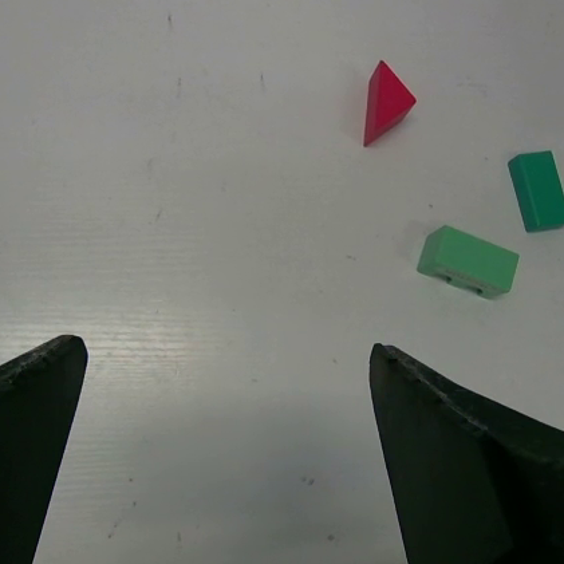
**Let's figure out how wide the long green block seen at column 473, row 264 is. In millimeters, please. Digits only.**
37

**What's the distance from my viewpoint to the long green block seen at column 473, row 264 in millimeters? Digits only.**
365

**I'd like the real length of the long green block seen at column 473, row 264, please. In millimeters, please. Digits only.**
63

